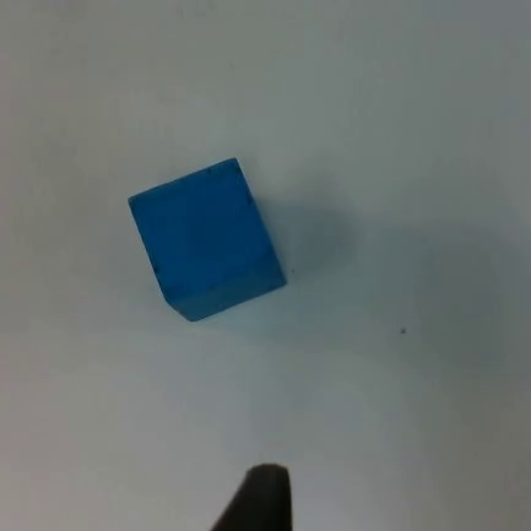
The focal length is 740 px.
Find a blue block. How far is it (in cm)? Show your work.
Location: (210, 252)
Edge pixels: (181, 178), (232, 305)
Span in the image = √((232 − 181)² + (305 − 178)²) = 137 px
True span ≈ 6.2 cm
Depth = focal length × true span ÷ span in the image = 740 × 6.2 ÷ 137 = 33.5 cm
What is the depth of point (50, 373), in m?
0.354
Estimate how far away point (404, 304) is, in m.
0.353
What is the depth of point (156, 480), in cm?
34.2
